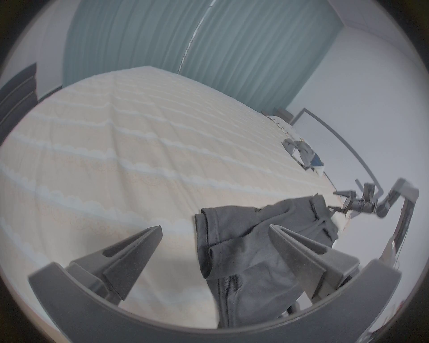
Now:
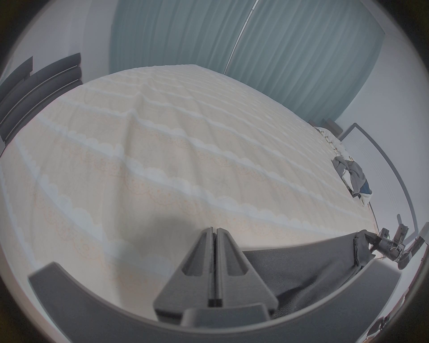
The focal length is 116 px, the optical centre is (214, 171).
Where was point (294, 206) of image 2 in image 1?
[246, 177]
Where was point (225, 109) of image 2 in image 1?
[184, 111]
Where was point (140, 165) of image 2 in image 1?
[129, 162]
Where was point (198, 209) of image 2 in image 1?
[178, 184]
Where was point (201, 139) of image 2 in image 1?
[169, 138]
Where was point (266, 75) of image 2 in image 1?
[219, 72]
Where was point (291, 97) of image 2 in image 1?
[243, 91]
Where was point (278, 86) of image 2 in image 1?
[231, 82]
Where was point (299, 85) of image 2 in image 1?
[250, 80]
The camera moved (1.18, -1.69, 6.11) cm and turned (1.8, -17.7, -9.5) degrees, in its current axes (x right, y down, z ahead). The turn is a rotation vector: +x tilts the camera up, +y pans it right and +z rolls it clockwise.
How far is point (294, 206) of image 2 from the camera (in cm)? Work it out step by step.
Same point in image 1: (246, 177)
Lens distortion: too large to triangulate
Estimated depth ~ 16.0 cm
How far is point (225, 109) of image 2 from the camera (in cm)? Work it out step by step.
Same point in image 1: (184, 111)
Lens distortion: too large to triangulate
Estimated depth ~ 27.8 cm
